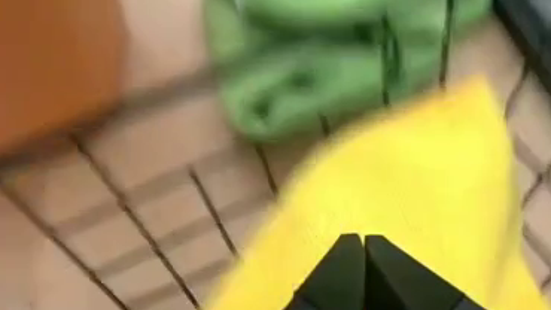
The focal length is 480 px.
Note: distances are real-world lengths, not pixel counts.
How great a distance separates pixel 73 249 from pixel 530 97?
266mm

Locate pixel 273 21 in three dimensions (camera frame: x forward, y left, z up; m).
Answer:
(0.271, 0.001, 0.074)

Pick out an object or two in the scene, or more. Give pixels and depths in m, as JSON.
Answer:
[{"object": "yellow towel", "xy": [437, 185], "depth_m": 0.149}]

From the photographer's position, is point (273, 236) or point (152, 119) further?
point (152, 119)

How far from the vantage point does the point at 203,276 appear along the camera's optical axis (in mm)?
240

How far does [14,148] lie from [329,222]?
0.664ft

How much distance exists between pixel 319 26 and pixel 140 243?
14.7 cm

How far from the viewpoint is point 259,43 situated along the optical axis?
278 millimetres

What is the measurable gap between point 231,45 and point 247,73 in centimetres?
3.1

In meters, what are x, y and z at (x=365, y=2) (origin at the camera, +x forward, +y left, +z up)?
(0.258, -0.049, 0.082)

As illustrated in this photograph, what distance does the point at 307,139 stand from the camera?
0.276 metres

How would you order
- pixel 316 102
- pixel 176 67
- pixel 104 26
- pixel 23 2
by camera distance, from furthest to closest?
1. pixel 176 67
2. pixel 104 26
3. pixel 316 102
4. pixel 23 2

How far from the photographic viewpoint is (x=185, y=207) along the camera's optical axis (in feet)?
0.868

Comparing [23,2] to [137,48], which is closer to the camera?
[23,2]

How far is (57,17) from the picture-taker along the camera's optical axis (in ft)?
0.772

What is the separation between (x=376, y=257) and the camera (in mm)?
91

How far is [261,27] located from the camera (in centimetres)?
28.1

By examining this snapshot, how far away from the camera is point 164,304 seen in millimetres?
234
